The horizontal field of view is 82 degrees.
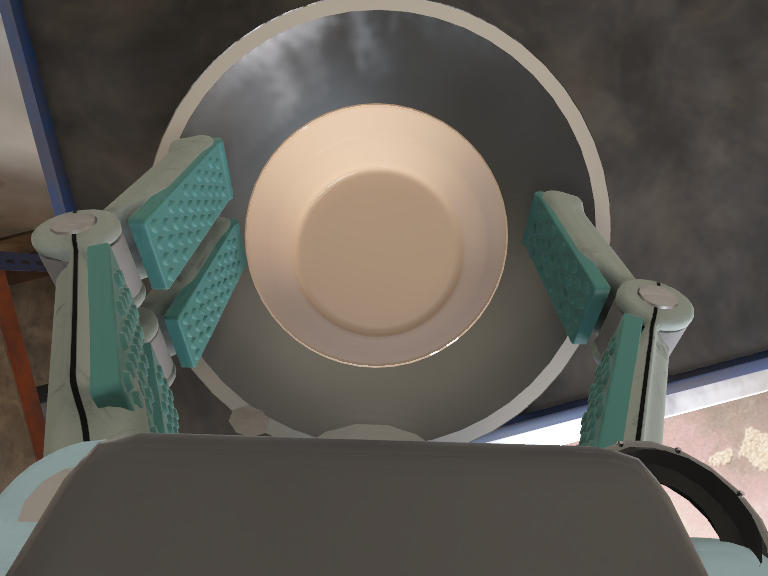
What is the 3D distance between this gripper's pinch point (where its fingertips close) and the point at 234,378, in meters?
0.075

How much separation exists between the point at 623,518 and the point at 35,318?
1.473m

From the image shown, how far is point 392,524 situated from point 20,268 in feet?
3.740

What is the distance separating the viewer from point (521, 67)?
0.496ft

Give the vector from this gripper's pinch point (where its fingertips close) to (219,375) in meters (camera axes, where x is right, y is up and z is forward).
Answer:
(-0.055, -0.047, 0.020)

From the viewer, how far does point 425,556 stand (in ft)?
0.062

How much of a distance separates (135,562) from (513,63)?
0.555 feet

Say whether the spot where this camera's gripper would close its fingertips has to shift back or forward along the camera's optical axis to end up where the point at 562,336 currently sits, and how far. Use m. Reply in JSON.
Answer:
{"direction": "forward", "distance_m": 0.021}

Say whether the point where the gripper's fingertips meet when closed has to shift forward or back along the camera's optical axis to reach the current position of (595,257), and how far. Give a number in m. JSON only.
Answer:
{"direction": "back", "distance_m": 0.026}

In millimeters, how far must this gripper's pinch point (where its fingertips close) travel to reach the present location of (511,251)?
83

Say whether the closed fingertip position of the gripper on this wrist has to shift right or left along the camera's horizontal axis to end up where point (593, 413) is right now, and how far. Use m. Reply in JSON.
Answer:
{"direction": "right", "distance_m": 0.039}

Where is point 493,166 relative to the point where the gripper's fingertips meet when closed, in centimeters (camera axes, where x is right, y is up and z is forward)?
(4.8, 3.5, 5.8)

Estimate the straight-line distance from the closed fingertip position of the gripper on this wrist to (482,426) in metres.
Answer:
0.076

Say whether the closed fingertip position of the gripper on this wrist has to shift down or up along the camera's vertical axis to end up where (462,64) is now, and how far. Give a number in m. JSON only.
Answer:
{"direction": "up", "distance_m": 0.065}

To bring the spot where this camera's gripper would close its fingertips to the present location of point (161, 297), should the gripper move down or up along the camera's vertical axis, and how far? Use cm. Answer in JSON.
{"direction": "down", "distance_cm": 2.0}

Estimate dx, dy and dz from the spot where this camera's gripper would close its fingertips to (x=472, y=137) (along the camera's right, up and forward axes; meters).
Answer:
(0.038, 0.047, 0.057)

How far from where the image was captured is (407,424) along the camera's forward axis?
161 millimetres

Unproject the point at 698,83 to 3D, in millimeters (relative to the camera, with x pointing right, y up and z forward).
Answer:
(218, 142, 307)

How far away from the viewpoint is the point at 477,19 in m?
0.150

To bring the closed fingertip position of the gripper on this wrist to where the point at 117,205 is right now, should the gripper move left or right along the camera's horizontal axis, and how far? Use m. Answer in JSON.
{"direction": "left", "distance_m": 0.055}
